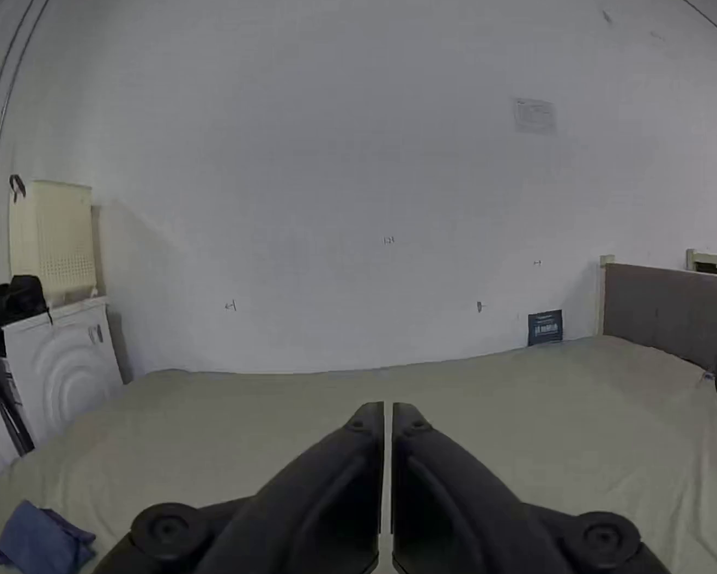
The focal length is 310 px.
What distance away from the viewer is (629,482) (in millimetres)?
332

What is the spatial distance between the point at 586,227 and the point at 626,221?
10.93 inches

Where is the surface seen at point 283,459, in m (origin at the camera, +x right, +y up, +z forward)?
(-0.172, -0.378, 0.606)

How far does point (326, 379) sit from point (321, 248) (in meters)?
0.47

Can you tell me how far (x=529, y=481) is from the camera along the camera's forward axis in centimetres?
43.6

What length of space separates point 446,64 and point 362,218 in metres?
0.75

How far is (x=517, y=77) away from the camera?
1012 mm

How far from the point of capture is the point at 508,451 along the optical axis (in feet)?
1.76

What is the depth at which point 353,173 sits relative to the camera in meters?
1.09

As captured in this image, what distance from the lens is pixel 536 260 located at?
3.655 ft

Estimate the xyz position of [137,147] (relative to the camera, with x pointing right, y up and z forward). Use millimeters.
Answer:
(-1017, 606, 1079)

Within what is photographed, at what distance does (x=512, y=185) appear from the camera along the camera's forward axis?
1080mm

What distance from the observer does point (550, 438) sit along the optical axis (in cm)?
53.4

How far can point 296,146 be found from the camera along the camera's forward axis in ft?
3.53

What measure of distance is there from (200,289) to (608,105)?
2.07m

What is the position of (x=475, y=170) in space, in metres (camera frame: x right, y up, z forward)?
(0.447, 0.452, 1.077)

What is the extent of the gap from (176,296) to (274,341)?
0.47m

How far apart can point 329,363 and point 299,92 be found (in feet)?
3.50
